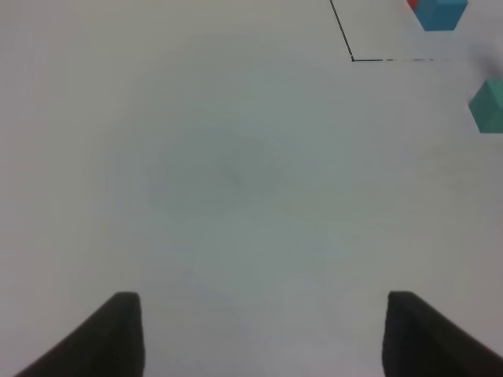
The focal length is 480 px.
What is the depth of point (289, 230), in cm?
40.5
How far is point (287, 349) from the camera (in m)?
0.347
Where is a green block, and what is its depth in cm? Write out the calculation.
Location: (488, 104)
Opposite edges: (485, 80), (485, 133)
Apparent size = 133 - 80 = 53 px
Actual size ≈ 5.3 cm
Depth = focal length × actual size / apparent size = 480 × 5.3 / 53 = 48.0 cm
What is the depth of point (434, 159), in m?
0.468
